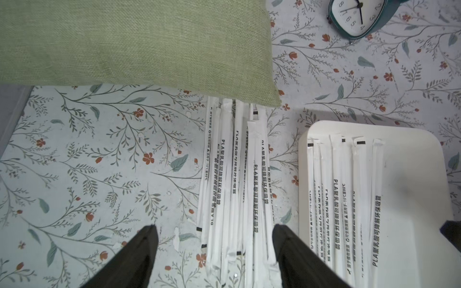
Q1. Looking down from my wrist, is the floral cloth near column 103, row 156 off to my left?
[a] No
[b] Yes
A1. [b] Yes

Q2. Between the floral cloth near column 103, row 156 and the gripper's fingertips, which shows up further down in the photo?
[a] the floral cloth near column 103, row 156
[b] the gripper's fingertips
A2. [b] the gripper's fingertips

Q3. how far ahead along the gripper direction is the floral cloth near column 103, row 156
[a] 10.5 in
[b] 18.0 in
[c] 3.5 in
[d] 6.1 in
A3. [d] 6.1 in

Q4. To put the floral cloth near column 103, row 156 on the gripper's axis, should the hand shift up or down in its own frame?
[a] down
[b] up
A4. [a] down

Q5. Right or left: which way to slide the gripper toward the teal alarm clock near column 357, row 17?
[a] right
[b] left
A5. [a] right

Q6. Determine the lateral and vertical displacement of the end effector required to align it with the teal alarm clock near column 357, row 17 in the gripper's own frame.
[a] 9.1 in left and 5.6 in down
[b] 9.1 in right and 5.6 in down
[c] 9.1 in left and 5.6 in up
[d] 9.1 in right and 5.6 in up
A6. [d] 9.1 in right and 5.6 in up

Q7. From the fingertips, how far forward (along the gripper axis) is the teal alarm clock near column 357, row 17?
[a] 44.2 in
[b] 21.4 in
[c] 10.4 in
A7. [c] 10.4 in

